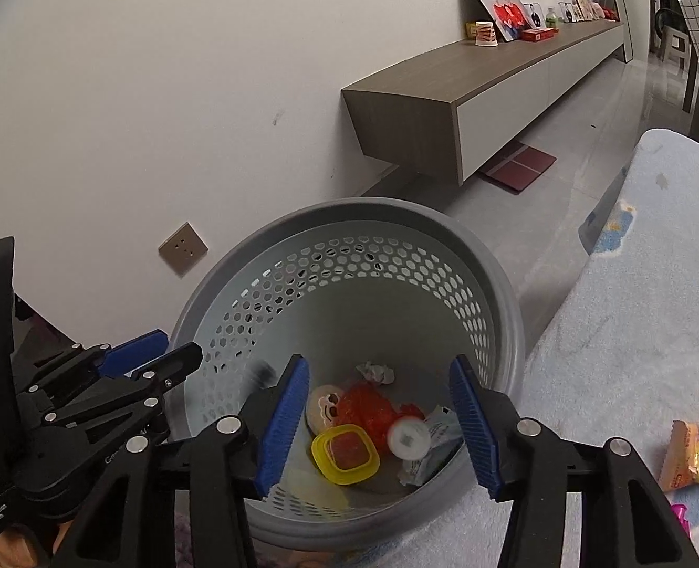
(1) The surface at [520, 324]: less than 28 centimetres from camera? (Y/N)
Solution: Y.
(2) Work out whether the surface at [440, 53] or the surface at [511, 428] is the more distant one.
Solution: The surface at [440, 53].
(3) At what distance from the camera does the surface at [589, 84] appear? In cm, please.
Solution: Approximately 121.4 centimetres.
(4) Kindly provide the distance between the surface at [520, 324] and the surface at [145, 88]. In cm, please.
Solution: Approximately 66.9 centimetres.
(5) Estimate how far from the lens the surface at [145, 88] is. In cm, please.
Solution: Approximately 42.6 centimetres.
(6) Could you figure out which of the surface at [168, 386] and the surface at [492, 460] is farther away?
Solution: The surface at [168, 386].
(7) Distance between the surface at [511, 428] and the surface at [492, 460] please
In cm, please.
Solution: Approximately 1.3 centimetres.
(8) Distance of the surface at [589, 84] relative to the surface at [440, 53]? In cm, please.
Solution: Approximately 131.9 centimetres.
